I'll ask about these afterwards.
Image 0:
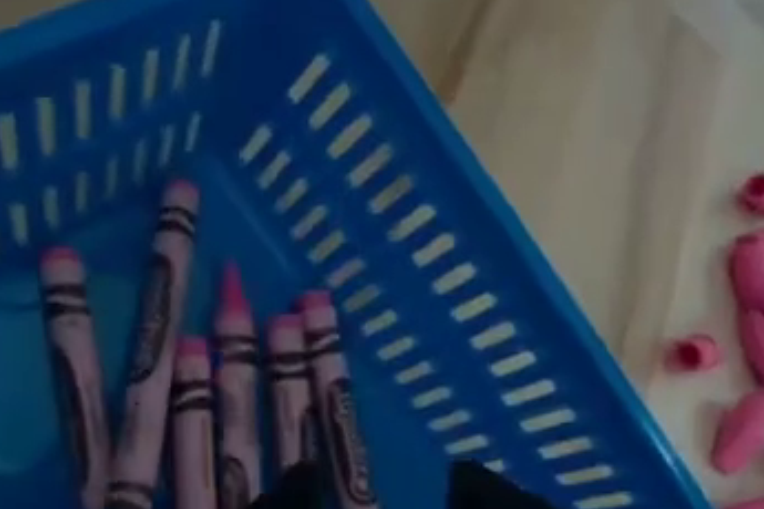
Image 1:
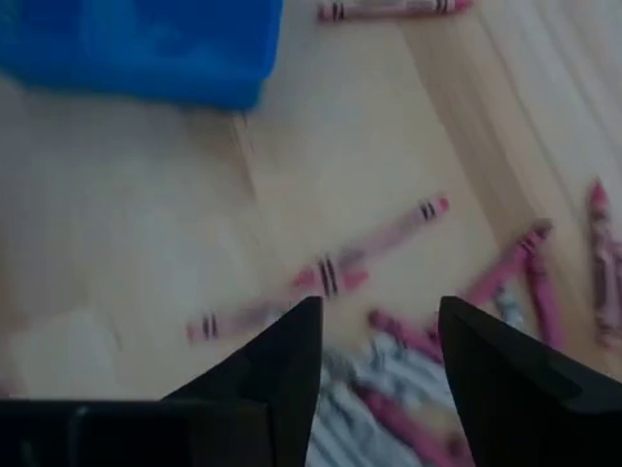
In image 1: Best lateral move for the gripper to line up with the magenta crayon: right.
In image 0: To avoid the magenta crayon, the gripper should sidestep right.
